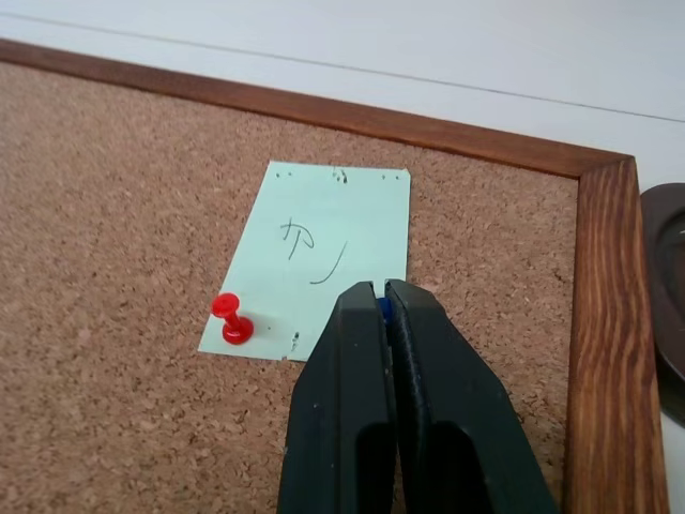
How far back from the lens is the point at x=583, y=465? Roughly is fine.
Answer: 8 centimeters
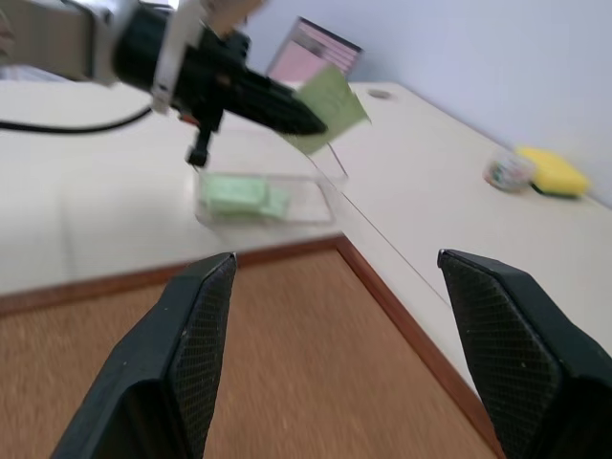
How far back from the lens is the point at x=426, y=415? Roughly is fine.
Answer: 23 centimeters
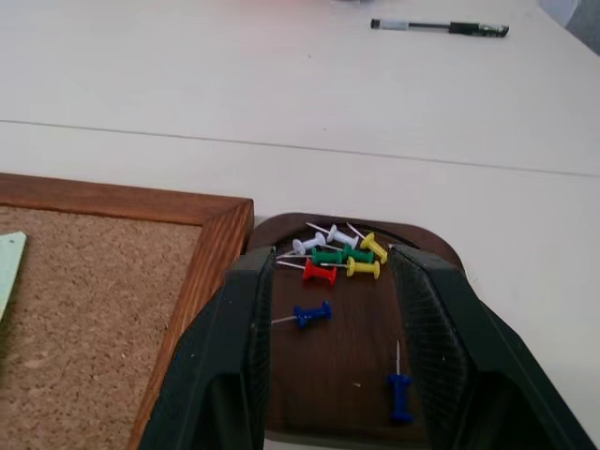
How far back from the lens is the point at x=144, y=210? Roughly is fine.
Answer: 16 centimeters
